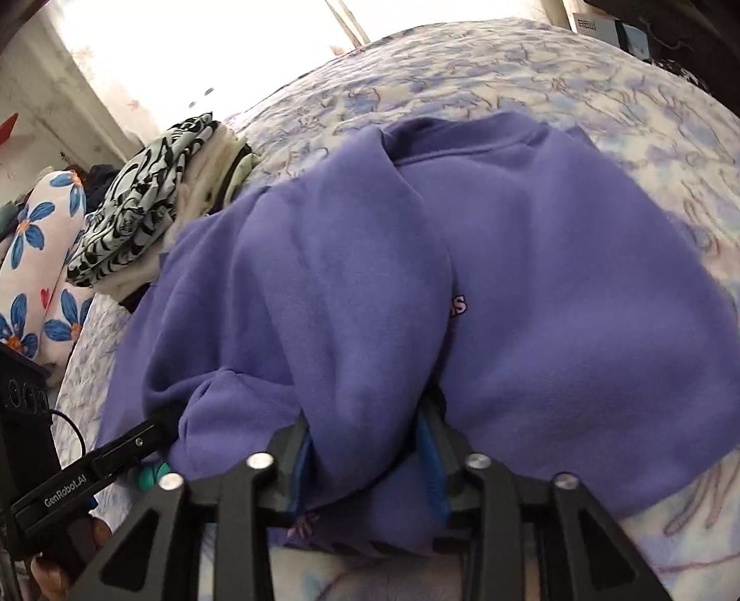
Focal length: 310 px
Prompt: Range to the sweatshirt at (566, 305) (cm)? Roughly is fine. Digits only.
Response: 11

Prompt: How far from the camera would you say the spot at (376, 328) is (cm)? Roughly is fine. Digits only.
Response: 11

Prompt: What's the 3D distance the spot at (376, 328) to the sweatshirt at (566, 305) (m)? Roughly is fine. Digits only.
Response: 0.08

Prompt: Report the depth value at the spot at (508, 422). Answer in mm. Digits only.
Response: 97

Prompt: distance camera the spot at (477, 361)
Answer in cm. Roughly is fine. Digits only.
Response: 12

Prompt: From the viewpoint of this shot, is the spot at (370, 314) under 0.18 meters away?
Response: yes

